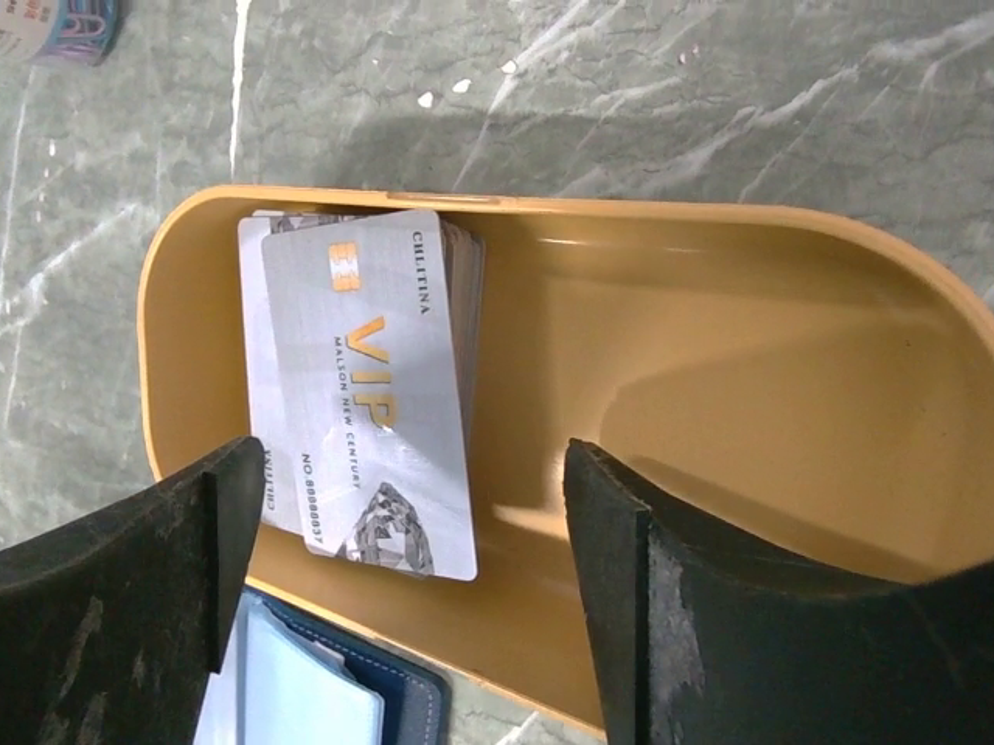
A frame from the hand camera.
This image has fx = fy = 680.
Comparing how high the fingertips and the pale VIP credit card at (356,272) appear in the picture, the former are lower.
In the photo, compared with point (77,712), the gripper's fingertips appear higher.
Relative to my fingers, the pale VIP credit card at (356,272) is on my left.
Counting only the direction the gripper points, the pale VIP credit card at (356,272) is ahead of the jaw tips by 39 mm.
